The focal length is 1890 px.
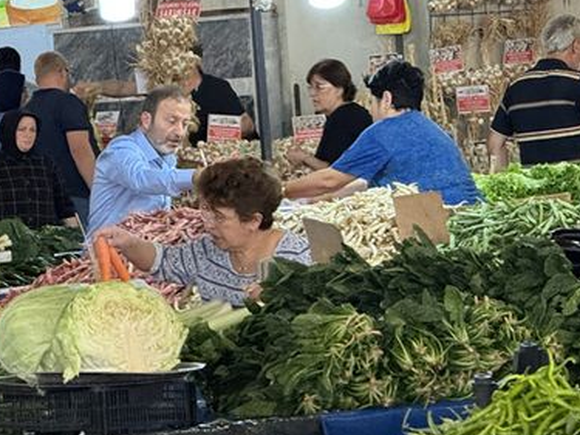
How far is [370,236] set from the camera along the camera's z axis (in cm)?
903

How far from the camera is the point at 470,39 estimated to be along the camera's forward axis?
50.6 ft

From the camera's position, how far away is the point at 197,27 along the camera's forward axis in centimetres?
1316

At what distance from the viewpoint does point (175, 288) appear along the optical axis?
7.21 metres

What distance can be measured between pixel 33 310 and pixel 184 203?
5527 mm

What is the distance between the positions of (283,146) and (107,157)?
338 centimetres

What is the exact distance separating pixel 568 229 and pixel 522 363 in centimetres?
334

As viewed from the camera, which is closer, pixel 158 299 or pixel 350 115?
pixel 158 299

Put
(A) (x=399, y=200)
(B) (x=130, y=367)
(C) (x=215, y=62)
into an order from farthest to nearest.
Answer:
(C) (x=215, y=62) → (A) (x=399, y=200) → (B) (x=130, y=367)

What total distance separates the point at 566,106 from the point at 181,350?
587 cm

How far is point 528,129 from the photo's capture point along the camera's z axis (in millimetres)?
11353

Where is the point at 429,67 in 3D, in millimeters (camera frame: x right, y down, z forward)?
(1145, -1234, 15526)

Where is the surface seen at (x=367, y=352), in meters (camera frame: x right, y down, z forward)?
(0.22, 0.38, 5.36)

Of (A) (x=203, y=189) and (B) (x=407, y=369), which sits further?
(A) (x=203, y=189)

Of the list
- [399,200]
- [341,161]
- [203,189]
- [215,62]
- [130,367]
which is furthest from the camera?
[215,62]

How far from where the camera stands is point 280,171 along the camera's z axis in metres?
12.3

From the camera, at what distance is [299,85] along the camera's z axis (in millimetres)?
16272

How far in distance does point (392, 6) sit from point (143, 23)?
123 inches

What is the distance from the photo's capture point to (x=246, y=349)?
5735 millimetres

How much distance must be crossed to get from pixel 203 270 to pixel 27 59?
48.9 ft

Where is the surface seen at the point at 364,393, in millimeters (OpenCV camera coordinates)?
(209, 497, 5329)

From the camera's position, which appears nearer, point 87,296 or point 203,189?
point 87,296

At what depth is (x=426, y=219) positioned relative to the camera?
8186 mm
